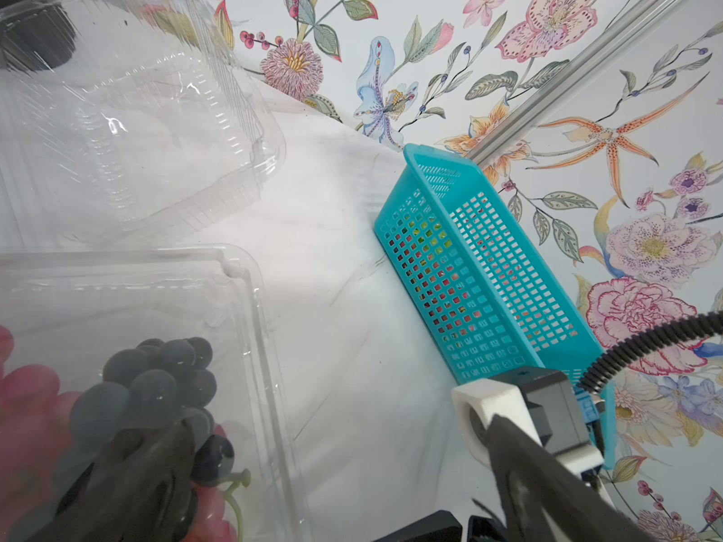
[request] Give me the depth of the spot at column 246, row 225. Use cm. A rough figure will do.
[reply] roughly 27 centimeters
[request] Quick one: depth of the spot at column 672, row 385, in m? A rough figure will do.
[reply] roughly 0.50 meters
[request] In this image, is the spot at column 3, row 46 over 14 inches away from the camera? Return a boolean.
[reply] false
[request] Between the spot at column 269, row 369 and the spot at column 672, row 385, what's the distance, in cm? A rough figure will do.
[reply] roughly 62 centimeters
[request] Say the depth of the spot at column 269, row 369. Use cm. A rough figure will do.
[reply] roughly 22 centimeters
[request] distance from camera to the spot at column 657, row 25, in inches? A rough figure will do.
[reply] roughly 21 inches
